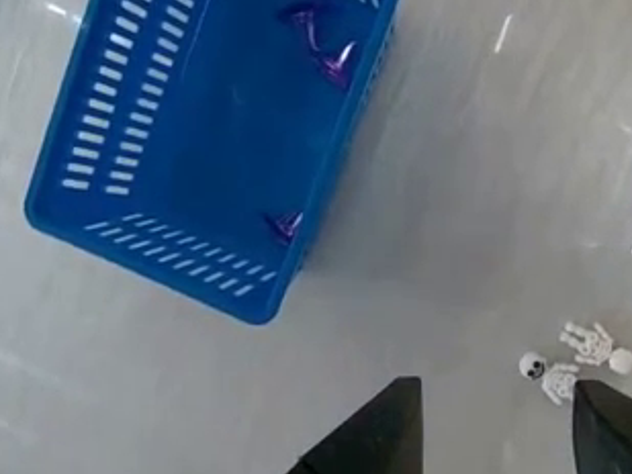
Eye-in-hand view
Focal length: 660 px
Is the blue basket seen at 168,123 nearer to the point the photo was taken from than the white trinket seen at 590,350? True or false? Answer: False.
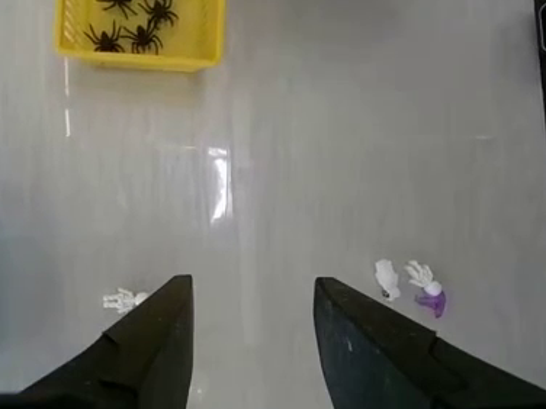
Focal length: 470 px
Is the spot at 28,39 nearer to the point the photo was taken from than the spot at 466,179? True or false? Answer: True.
